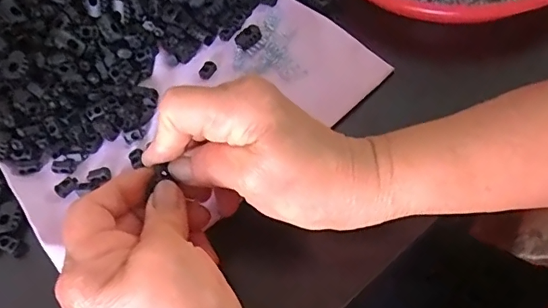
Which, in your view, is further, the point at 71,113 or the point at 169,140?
the point at 71,113

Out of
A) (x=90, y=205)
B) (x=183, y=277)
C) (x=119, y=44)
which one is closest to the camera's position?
(x=183, y=277)

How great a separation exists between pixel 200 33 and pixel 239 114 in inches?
6.96

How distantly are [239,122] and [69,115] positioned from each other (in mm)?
180

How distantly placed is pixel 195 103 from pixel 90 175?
0.434 feet

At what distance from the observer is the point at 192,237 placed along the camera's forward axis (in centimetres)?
27.3

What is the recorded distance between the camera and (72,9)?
1.197 ft

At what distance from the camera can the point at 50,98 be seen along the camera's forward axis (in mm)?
345

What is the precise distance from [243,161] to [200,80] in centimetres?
16.0

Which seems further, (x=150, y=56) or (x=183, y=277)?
(x=150, y=56)

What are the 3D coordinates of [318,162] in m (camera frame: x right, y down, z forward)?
(0.021, 0.004, 0.235)

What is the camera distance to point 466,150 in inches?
9.85

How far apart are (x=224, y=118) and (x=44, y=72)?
0.19m

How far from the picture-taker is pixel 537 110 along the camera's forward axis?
25.8 cm

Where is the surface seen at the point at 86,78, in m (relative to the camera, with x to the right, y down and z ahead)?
(-0.140, -0.056, 0.362)

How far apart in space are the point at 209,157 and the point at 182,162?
0.03m

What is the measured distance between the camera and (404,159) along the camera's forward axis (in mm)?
250

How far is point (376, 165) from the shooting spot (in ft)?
0.81

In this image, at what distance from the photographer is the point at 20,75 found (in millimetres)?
340

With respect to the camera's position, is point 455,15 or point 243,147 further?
point 455,15

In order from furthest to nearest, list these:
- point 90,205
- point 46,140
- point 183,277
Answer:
point 46,140 → point 90,205 → point 183,277

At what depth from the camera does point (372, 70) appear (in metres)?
0.35

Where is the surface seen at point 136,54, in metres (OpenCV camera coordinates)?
(-0.107, -0.077, 0.379)
